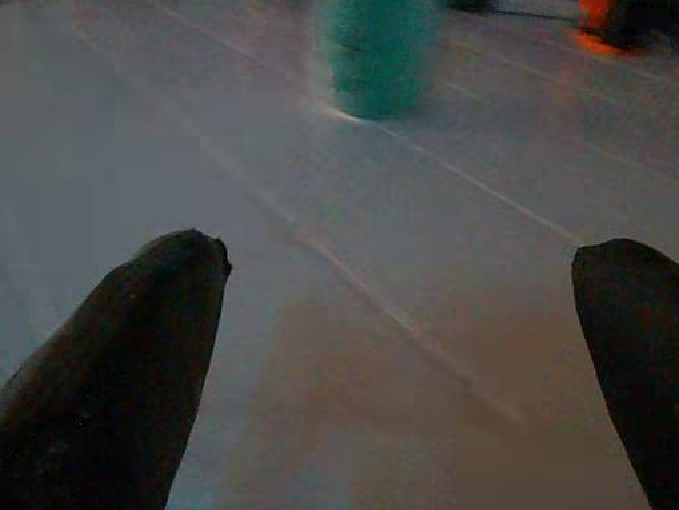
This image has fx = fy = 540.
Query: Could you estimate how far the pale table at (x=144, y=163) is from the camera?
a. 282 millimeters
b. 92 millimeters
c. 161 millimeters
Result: a.
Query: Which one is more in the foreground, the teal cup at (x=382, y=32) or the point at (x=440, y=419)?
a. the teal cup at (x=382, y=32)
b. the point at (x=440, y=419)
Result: b.
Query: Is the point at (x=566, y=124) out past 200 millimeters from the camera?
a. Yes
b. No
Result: a.
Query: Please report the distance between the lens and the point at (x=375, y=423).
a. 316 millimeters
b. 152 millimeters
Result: b.
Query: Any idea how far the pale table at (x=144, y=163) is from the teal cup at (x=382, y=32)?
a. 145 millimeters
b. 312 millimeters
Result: a.
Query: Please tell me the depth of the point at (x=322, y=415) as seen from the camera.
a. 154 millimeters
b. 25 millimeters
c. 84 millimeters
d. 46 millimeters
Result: a.
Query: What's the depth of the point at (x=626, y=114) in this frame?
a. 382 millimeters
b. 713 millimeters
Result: a.
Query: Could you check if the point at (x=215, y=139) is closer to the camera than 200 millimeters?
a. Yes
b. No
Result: b.
